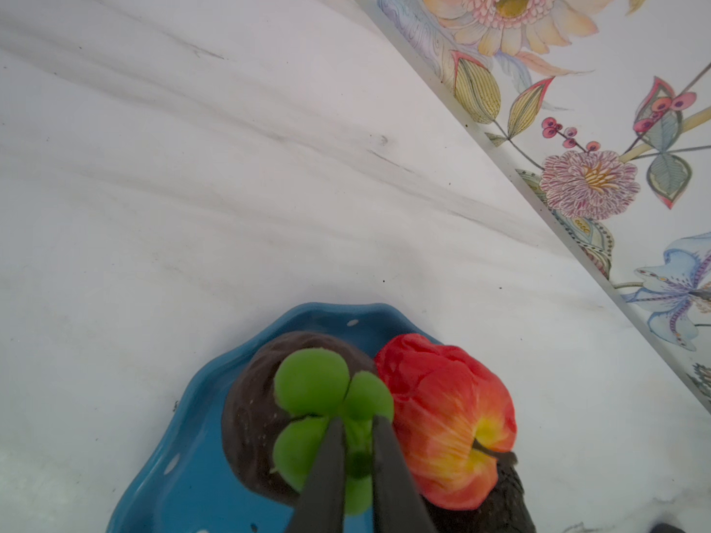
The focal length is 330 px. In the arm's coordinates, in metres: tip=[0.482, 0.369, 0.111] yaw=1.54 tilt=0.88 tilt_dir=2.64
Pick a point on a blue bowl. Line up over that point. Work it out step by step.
Blue bowl: pixel (163, 502)
Where the gripper would land: (359, 442)
Error right in the image ≈ -0.046 m
Error up in the image ≈ -0.029 m
Image right, in the arm's axes = (cos(yaw), sin(yaw)) = (cos(1.54), sin(1.54)) = (0.031, 1.000)
Image up, in the arm's axes = (-sin(yaw), cos(yaw)) = (-1.000, 0.031)
Move = error right × image right + error up × image up = -0.046 × (0.031, 1.000) + (-0.029) × (-1.000, 0.031) = (0.028, -0.047) m
New position = tip + move = (0.482, 0.369) + (0.028, -0.047) = (0.510, 0.322) m
Distance to move = √(0.028² + (-0.047)²) = 0.055 m
Lined up before the move (within 0.02 m)? 0.055 ≥ 0.02, so no
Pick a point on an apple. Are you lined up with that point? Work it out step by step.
Apple: pixel (448, 421)
Where the gripper would land: (359, 442)
Error right in the image ≈ 0.051 m
Error up in the image ≈ 0.000 m
Image right, in the arm's axes = (cos(yaw), sin(yaw)) = (cos(1.54), sin(1.54)) = (0.031, 1.000)
Image up, in the arm's axes = (-sin(yaw), cos(yaw)) = (-1.000, 0.031)
Move = error right × image right + error up × image up = 0.051 × (0.031, 1.000) + 0.000 × (-1.000, 0.031) = (0.002, 0.051) m
New position = tip + move = (0.482, 0.369) + (0.002, 0.051) = (0.484, 0.420) m
Distance to move = √(0.002² + 0.051²) = 0.051 m
Lined up (within 0.02 m)? 0.051 ≥ 0.02, so no
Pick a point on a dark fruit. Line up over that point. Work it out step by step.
Dark fruit: pixel (250, 421)
Where the gripper would land: (359, 442)
Error right in the image ≈ -0.028 m
Error up in the image ≈ 0.003 m
Image right, in the arm's axes = (cos(yaw), sin(yaw)) = (cos(1.54), sin(1.54)) = (0.031, 1.000)
Image up, in the arm's axes = (-sin(yaw), cos(yaw)) = (-1.000, 0.031)
Move = error right × image right + error up × image up = -0.028 × (0.031, 1.000) + 0.003 × (-1.000, 0.031) = (-0.004, -0.028) m
New position = tip + move = (0.482, 0.369) + (-0.004, -0.028) = (0.478, 0.341) m
Distance to move = √((-0.004)² + (-0.028)²) = 0.028 m
Lined up before the move (within 0.02 m)? 0.028 ≥ 0.02, so no
